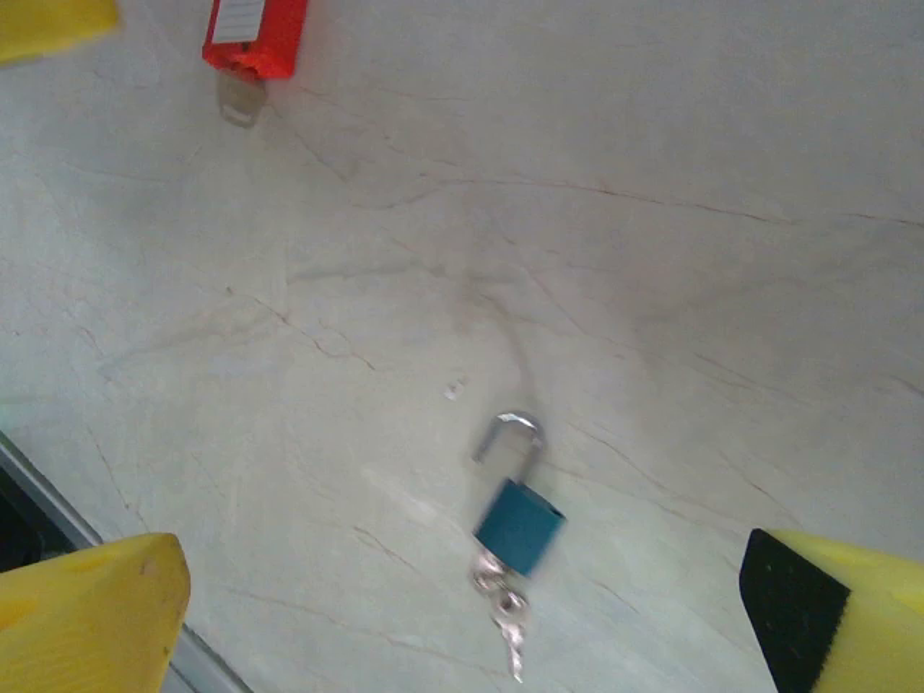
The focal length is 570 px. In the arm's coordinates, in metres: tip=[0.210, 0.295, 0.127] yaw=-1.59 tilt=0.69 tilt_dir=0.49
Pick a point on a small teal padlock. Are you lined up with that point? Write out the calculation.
Small teal padlock: at (521, 523)
Spot straight below the gripper: (584, 486)
Offset right in the picture ≈ -0.021 m
Offset up in the picture ≈ -0.012 m
Picture right, in the arm's axes = (cos(yaw), sin(yaw)) = (cos(-1.59), sin(-1.59)) = (-0.019, -1.000)
Picture up, in the arm's axes = (-sin(yaw), cos(yaw)) = (1.000, -0.019)
Move = offset right × picture right + offset up × picture up = -0.021 × (-0.019, -1.000) + (-0.012) × (1.000, -0.019) = (-0.012, 0.021) m
New position = tip + move = (0.210, 0.295) + (-0.012, 0.021) = (0.198, 0.316) m
Length of the move = √((-0.012)² + 0.021²) = 0.024 m
Lined up (within 0.02 m)? 0.024 ≥ 0.02, so no
